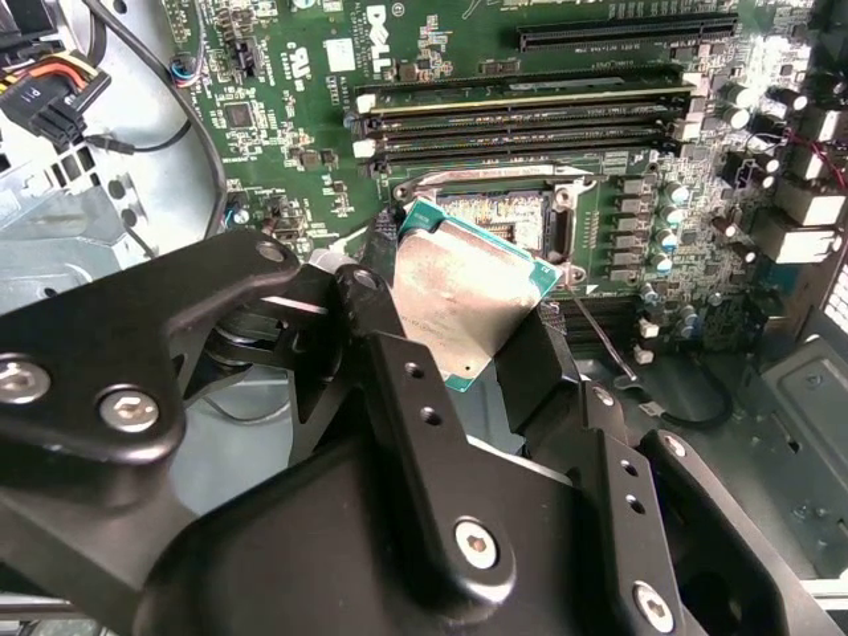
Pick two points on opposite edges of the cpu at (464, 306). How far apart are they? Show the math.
Actual span ≈ 3.6 cm
Endpoints: (395, 270), (512, 331)
Span in the image = √((512 − 395)² + (331 − 270)²) = 132 px
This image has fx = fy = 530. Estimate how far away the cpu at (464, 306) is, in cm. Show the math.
Depth = focal length × actual span ÷ span in the image = 530 × 3.6 ÷ 132 = 14.5 cm
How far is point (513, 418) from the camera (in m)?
0.133
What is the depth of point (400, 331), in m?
0.106
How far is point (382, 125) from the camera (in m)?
0.242
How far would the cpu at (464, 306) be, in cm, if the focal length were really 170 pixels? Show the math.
Depth = focal length × actual span ÷ span in the image = 170 × 3.6 ÷ 132 = 4.6 cm
